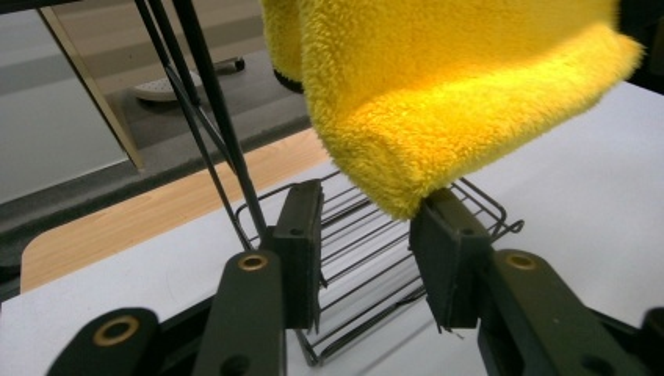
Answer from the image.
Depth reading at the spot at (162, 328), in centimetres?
6.0 centimeters.
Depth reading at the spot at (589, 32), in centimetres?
13.1 centimeters.
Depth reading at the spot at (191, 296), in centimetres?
28.7 centimeters.
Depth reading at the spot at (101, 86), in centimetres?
113.9 centimeters.
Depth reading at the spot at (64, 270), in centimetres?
33.4 centimeters.
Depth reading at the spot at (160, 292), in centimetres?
29.0 centimeters.
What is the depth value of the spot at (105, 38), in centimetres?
107.1 centimeters.
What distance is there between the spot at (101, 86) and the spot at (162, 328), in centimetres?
136.4 centimeters.
